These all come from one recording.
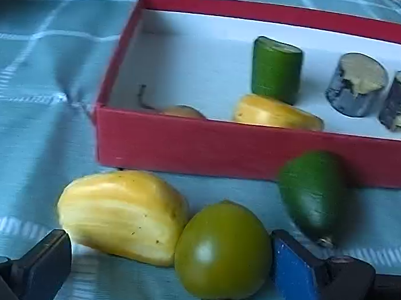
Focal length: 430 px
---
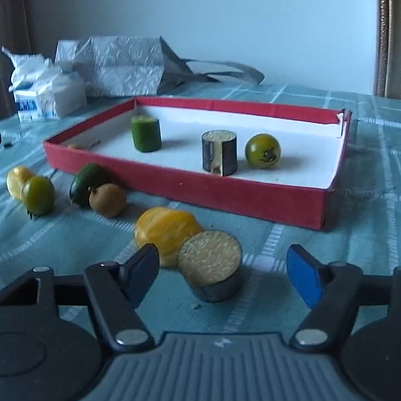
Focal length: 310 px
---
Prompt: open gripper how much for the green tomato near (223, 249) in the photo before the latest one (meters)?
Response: I'd say 0.036 metres.

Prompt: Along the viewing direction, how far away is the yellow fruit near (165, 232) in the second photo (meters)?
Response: 0.195 metres from the camera.

